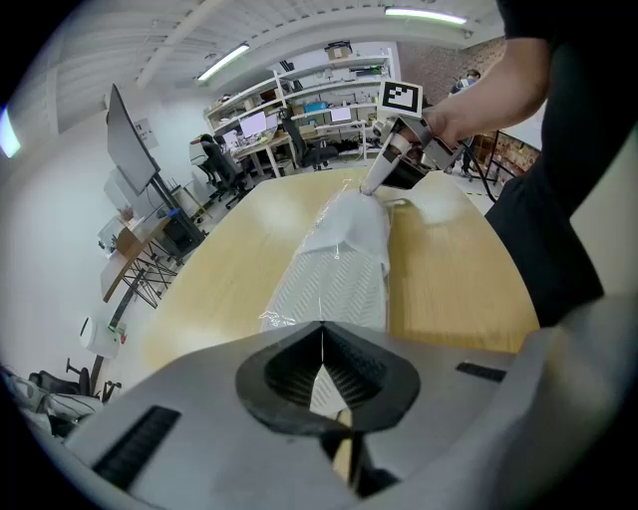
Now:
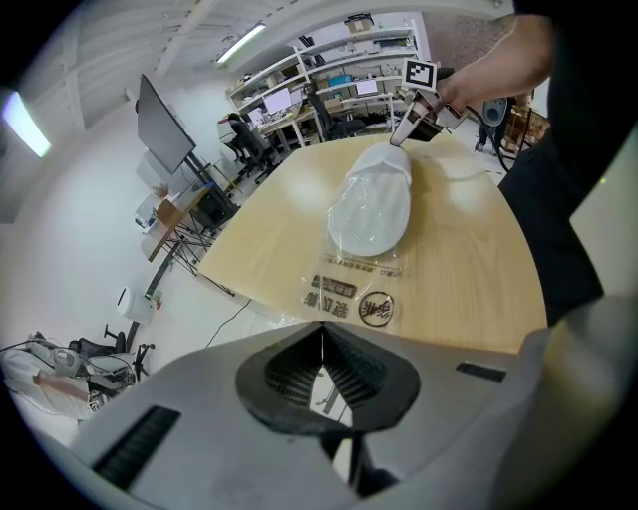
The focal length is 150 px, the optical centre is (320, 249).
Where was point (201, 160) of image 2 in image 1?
[171, 183]
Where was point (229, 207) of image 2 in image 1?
[196, 234]
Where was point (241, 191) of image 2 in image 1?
[211, 216]
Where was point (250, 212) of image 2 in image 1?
[195, 272]
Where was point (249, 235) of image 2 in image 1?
[190, 311]
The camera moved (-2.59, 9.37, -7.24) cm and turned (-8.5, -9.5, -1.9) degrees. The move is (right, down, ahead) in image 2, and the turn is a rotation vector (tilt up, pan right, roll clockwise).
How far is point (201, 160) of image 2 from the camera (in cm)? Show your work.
In image 1: (171, 183)
Lens distortion: too large to triangulate
Estimated depth ≈ 216.2 cm
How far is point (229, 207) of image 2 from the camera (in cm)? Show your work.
In image 1: (196, 234)
Lens distortion: too large to triangulate
Estimated depth ≈ 176.2 cm
